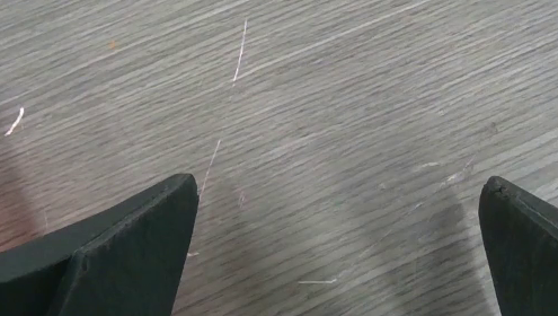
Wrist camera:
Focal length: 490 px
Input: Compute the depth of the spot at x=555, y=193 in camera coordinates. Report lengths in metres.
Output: Looks like 0.165 m.
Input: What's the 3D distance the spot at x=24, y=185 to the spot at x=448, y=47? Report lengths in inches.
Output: approx 6.8 in
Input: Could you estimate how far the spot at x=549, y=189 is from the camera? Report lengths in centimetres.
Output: I'd estimate 16.6 cm.
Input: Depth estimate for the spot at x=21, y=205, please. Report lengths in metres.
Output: The depth is 0.198 m.
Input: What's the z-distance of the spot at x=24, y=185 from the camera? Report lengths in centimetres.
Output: Roughly 20.0 cm.
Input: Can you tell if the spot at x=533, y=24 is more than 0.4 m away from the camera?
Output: no
